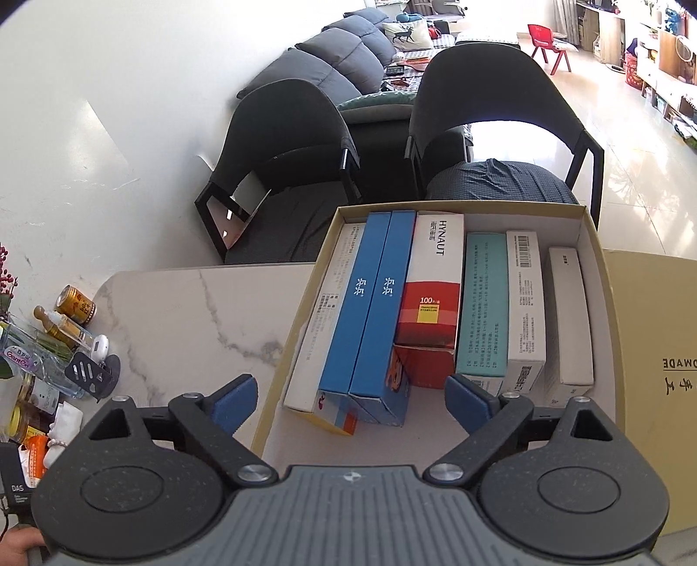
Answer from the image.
Query: What is the direct line distance between the spot at <264, 363> and the cardboard box at <587, 227> in centimetres? Reply in plain English.
Result: The real-world distance between the spot at <264, 363> and the cardboard box at <587, 227> is approximately 38.4 cm.
Query: Tell me the distance between the camera and the spot at <292, 36>. Measure in centimetres. Reply in plain English.
Result: The distance from the camera to the spot at <292, 36> comes out to 134.1 cm.
Query: Next: the cardboard box at <587, 227> or the spot at <230, 365>, which is closer to the camera? Reply in plain English.
Result: Looking at the cardboard box at <587, 227> and the spot at <230, 365>, the camera sits closer to the cardboard box at <587, 227>.
Query: So how far is the spot at <230, 365> from the spot at <292, 528> in centimetres? Reply in plain English.
Result: The spot at <230, 365> and the spot at <292, 528> sit about 39.4 cm from each other.
